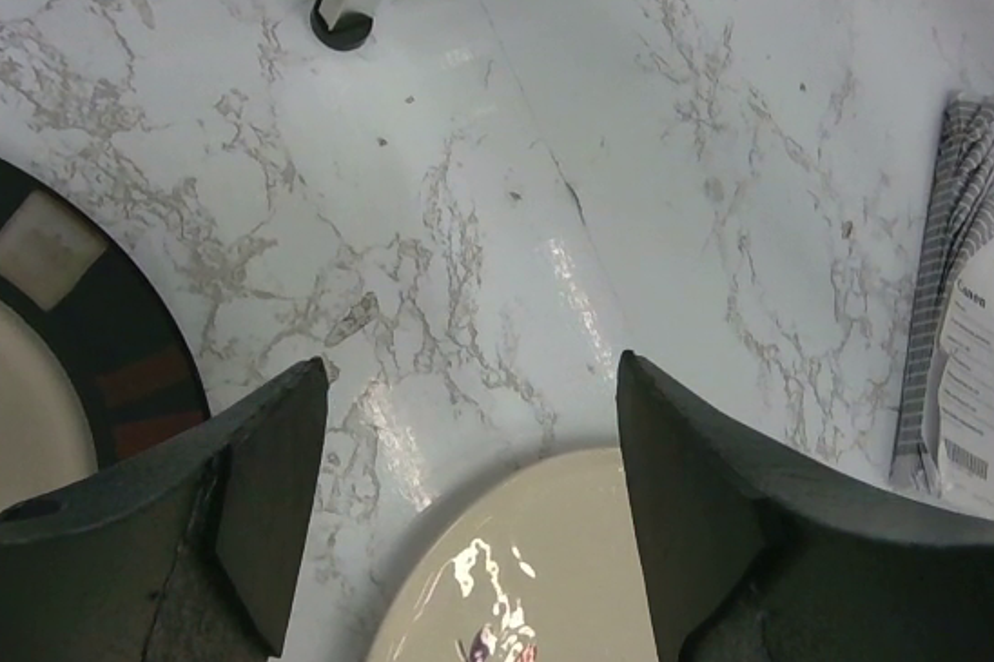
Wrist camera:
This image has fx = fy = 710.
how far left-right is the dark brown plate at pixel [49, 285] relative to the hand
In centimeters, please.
left: 12.4 centimeters
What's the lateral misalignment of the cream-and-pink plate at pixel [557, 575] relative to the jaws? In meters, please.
right: 0.034 meters
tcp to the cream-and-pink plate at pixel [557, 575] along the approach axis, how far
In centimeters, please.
~1.0 centimeters
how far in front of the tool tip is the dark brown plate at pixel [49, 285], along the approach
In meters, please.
~0.053 meters
